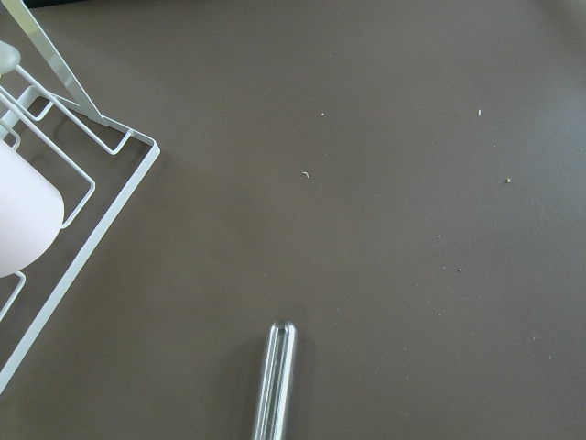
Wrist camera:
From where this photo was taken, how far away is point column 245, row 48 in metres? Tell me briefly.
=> Depth: 0.414 m.
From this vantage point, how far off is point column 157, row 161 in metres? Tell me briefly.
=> Estimated at 0.368 m.
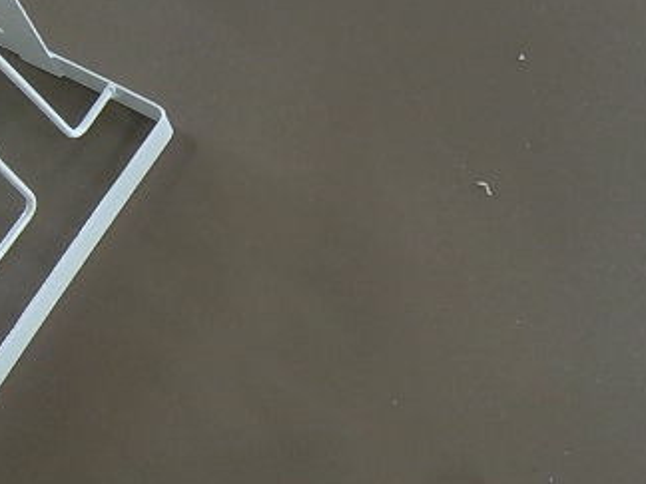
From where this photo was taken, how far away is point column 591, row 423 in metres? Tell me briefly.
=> Depth: 0.332 m.
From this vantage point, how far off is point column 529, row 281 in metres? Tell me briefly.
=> Estimated at 0.354 m.
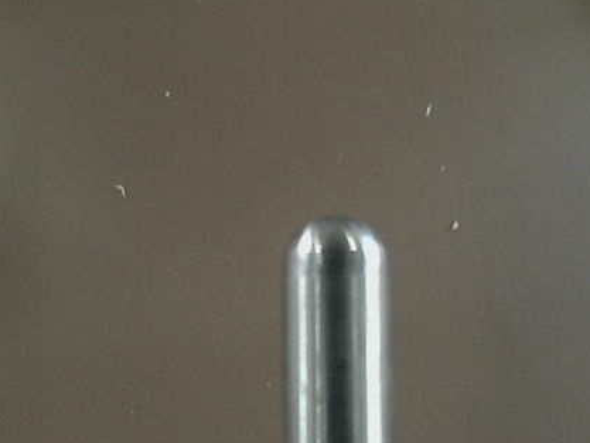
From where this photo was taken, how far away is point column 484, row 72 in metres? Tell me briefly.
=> Depth: 0.381 m.
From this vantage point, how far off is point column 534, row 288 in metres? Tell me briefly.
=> Estimated at 0.337 m.
